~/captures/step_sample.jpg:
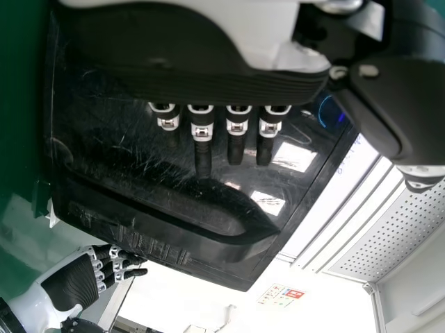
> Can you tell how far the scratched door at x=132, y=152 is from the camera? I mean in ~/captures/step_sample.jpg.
I'd estimate 8.8 inches.
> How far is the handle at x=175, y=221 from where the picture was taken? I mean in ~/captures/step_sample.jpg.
It's roughly 8.7 inches from the lens.
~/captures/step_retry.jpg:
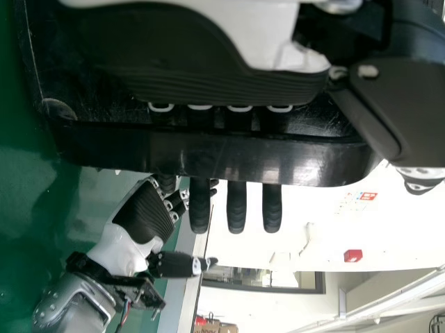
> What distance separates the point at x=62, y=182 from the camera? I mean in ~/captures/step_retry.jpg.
Maybe 9.1 inches.
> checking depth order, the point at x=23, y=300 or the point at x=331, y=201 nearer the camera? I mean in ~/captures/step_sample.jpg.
That's the point at x=23, y=300.
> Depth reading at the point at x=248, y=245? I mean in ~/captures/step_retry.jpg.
Roughly 31.7 inches from the viewpoint.
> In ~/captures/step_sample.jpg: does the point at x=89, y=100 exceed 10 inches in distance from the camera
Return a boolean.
False
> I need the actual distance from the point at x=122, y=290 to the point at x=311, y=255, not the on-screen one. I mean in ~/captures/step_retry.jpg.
Best guess: 29.4 inches.
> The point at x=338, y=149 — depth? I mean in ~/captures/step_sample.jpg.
The point at x=338, y=149 sits about 7.0 inches away.
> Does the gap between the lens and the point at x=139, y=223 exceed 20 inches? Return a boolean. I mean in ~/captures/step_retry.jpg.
False
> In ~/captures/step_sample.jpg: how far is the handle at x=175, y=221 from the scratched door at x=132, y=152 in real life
Around 2.7 inches.
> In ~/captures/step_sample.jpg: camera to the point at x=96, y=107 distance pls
The camera is 8.3 inches from the point at x=96, y=107.
